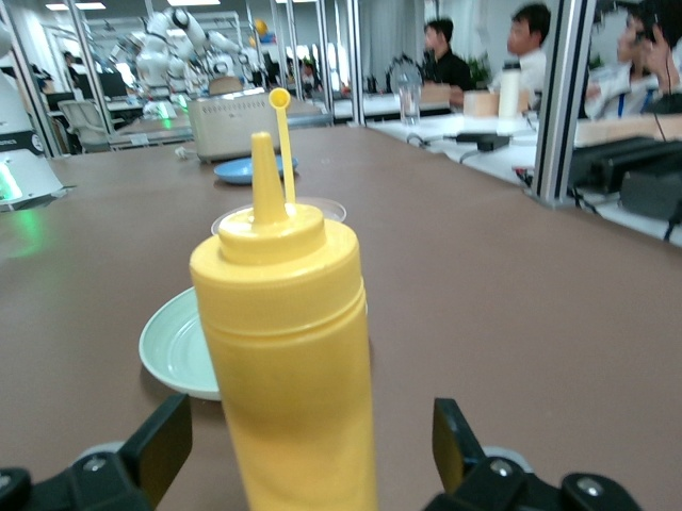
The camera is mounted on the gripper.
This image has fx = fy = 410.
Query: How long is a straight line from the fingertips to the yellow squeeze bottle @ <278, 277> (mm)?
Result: 66
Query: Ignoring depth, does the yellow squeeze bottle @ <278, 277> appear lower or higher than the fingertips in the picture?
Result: higher
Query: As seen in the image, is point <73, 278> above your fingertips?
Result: yes
